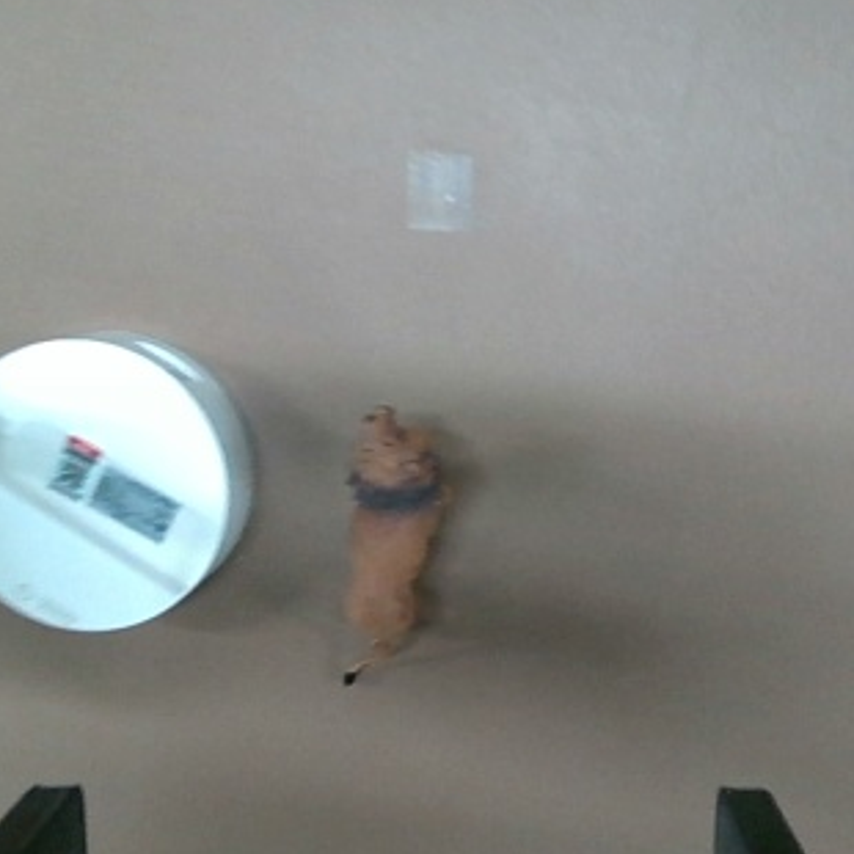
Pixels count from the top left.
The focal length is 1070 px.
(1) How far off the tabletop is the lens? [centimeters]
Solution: 42.8
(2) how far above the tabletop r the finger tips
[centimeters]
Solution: 27.6
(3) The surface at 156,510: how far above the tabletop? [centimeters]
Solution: 2.6
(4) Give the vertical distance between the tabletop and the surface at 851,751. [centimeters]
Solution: 0.0
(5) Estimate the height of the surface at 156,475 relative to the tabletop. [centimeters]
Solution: 3.5
